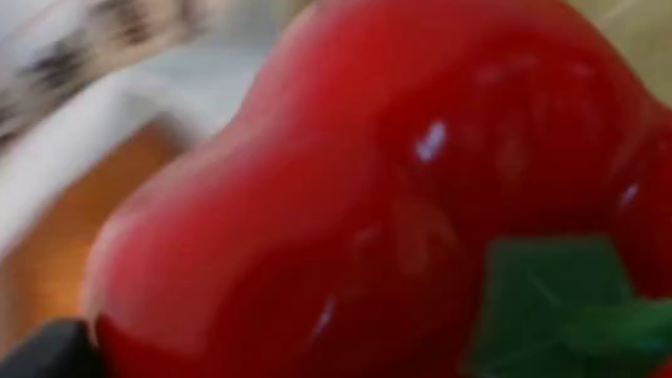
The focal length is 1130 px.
Input: Which one is more distant from the lens: the point at (499,332) or the point at (61,122)? Reply in plain English.
Output: The point at (61,122) is the farther one.
Input: Depth estimate for the point at (670,215), please. Roughly is fine. Reply in plain English.
Output: Its depth is about 4 inches.
Input: Depth estimate for the point at (602,176), please. Roughly is fine. Reply in plain English.
Output: Estimated at 4 inches.
Input: Quick one: depth of the point at (426,70)? Roughly is fine. Reply in plain English.
Output: It's 4 inches away.
